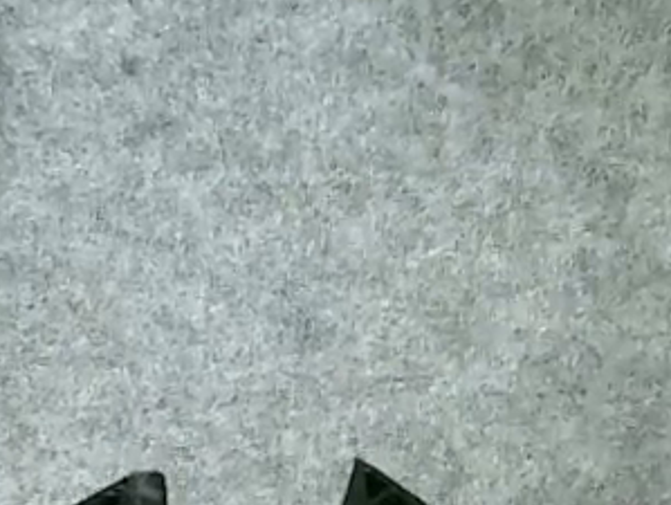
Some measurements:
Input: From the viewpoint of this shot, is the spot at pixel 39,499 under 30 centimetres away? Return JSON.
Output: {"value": true}
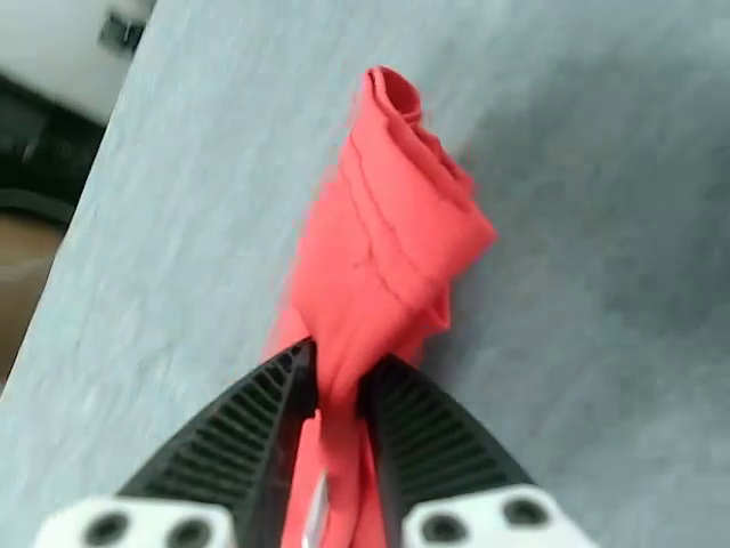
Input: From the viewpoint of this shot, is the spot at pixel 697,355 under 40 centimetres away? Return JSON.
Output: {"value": true}
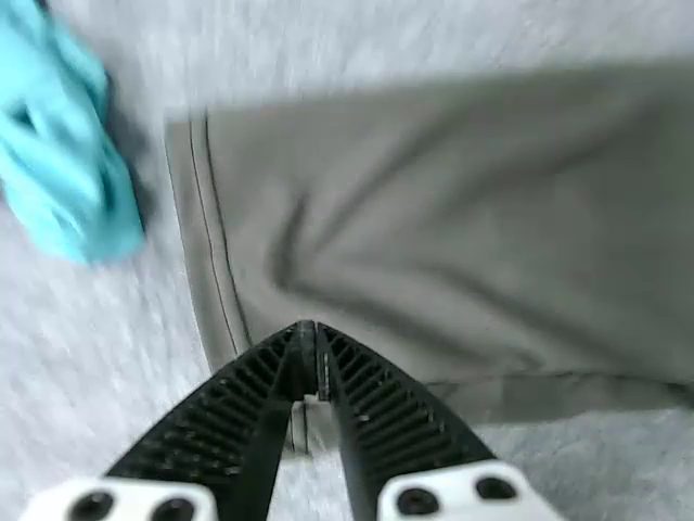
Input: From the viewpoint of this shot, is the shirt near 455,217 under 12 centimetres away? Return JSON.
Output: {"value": false}
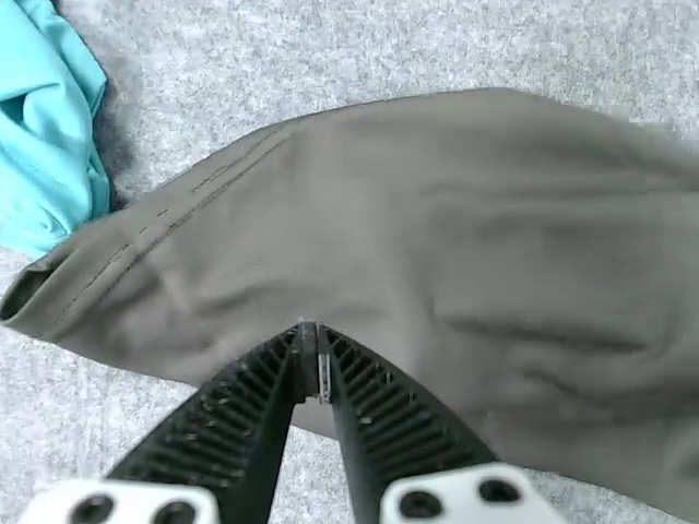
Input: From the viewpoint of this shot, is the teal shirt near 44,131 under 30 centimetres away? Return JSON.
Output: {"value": true}
